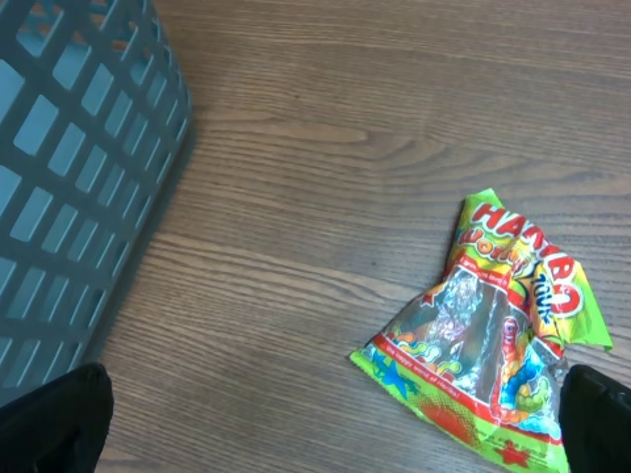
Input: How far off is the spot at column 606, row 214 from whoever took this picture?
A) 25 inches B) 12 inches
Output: B
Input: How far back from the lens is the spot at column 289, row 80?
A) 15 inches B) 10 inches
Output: A
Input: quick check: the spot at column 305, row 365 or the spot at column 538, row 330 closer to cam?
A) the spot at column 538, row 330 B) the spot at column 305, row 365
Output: A
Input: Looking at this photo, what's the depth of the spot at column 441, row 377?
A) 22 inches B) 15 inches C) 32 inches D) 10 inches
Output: D
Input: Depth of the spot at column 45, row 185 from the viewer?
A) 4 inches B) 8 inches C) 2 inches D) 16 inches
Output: B
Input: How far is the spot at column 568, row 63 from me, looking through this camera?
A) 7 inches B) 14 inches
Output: B
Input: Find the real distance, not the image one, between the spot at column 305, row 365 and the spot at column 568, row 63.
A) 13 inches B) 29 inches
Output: A
